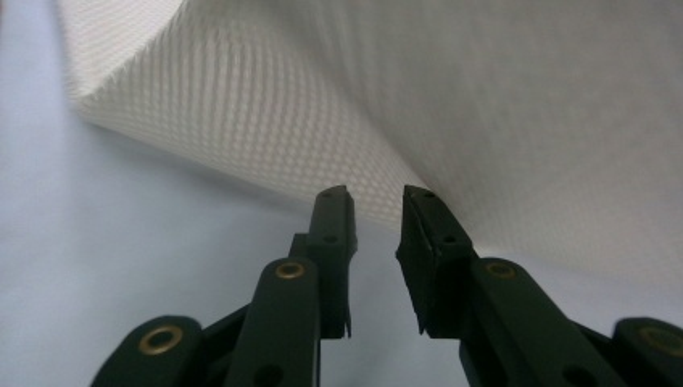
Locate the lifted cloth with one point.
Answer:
(451, 105)

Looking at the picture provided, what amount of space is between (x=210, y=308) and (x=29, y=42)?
0.183 metres

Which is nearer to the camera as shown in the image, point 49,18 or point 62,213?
point 62,213

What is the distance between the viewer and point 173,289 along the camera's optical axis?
145mm

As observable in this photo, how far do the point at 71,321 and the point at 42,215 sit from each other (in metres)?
0.049

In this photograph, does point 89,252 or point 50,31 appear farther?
point 50,31

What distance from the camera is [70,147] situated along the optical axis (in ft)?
0.543

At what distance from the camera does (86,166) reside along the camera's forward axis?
0.162 meters

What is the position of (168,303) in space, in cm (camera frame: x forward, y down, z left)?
(14.2, 4.5, 7.1)

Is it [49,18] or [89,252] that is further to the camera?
[49,18]

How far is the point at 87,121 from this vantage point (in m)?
0.174

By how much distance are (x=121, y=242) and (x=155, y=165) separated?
0.137 ft

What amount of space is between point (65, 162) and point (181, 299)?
0.285ft

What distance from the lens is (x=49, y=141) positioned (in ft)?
0.540

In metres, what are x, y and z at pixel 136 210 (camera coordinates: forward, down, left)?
(0.158, 0.008, 0.093)

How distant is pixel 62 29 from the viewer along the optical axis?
20.1 centimetres

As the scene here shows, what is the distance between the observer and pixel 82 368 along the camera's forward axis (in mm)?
125

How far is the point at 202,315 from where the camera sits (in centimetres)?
14.3
